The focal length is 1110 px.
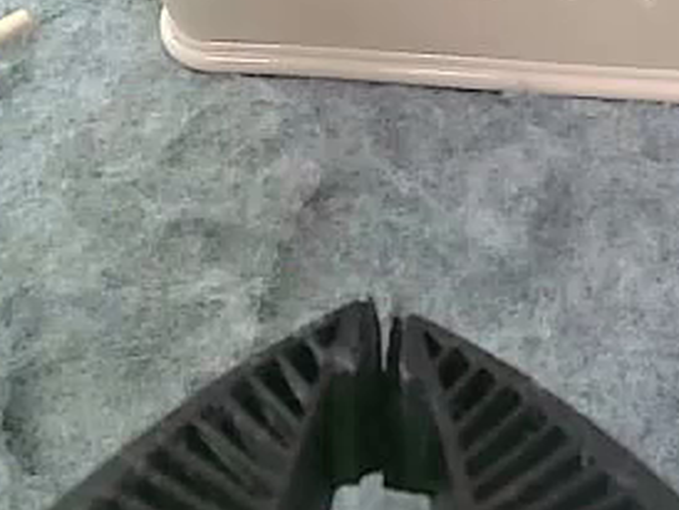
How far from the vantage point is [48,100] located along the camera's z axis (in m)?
0.264

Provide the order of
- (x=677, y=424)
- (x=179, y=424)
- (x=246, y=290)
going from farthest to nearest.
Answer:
1. (x=246, y=290)
2. (x=677, y=424)
3. (x=179, y=424)

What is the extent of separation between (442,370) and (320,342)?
0.048 ft

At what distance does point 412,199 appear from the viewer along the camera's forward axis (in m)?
0.228

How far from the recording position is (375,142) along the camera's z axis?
0.237 m

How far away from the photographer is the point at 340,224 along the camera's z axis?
0.749 ft

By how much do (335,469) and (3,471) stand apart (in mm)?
112

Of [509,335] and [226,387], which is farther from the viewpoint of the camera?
[509,335]

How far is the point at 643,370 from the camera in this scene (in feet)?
0.650

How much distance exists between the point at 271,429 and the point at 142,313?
118 mm

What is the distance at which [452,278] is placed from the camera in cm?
21.6

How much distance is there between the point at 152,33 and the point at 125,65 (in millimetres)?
11

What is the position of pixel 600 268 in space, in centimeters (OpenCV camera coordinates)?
(5.0, 0.3, 21.1)

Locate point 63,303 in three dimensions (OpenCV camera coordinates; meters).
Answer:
(-0.054, 0.009, 0.232)

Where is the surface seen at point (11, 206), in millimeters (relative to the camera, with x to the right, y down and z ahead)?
(-70, -11, 249)

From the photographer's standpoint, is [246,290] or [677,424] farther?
[246,290]

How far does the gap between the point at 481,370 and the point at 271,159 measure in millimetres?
129

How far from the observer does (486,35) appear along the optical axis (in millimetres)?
229

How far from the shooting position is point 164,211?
0.239 meters

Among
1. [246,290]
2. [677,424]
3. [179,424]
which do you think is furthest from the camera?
[246,290]

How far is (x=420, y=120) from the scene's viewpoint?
23.8cm

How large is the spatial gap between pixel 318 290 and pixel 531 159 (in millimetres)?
51
